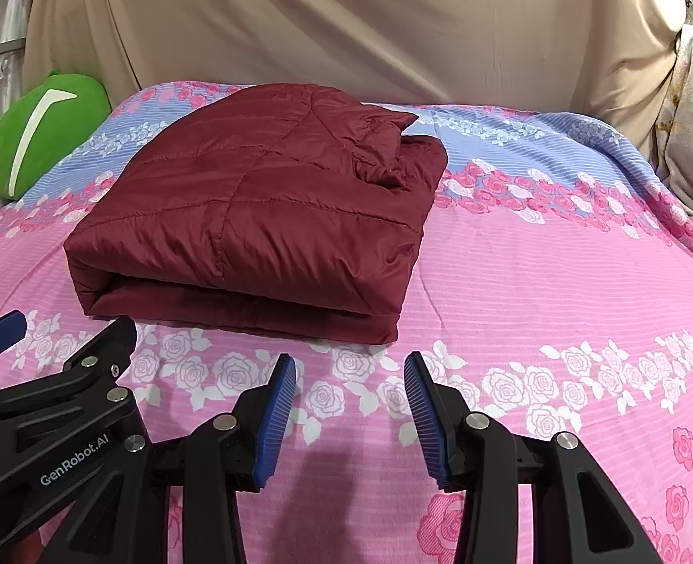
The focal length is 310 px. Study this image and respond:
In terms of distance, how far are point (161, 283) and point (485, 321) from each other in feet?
0.68

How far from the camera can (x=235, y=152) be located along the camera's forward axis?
0.19 metres

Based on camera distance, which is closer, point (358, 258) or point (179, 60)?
point (358, 258)

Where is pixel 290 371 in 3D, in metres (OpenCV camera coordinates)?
(-0.022, 0.035, 0.118)

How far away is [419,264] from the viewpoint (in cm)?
23.6

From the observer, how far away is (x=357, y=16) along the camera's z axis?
417 mm

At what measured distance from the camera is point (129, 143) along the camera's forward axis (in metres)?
0.45

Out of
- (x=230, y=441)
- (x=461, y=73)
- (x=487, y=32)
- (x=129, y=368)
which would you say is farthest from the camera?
(x=461, y=73)

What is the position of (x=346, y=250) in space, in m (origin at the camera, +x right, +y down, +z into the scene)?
(0.000, -0.014, 0.138)

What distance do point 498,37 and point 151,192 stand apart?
2.096 ft

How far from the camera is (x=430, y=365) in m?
0.17

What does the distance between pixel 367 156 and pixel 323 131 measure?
0.150ft

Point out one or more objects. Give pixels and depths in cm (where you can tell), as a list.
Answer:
- green plush cushion [39,133]
- maroon quilted jacket [266,213]: 14.5 cm

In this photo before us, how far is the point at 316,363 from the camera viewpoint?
167 millimetres

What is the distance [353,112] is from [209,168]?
5.83 inches

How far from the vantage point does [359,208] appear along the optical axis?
15.3 centimetres

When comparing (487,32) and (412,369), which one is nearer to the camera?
(412,369)

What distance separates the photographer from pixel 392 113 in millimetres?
270
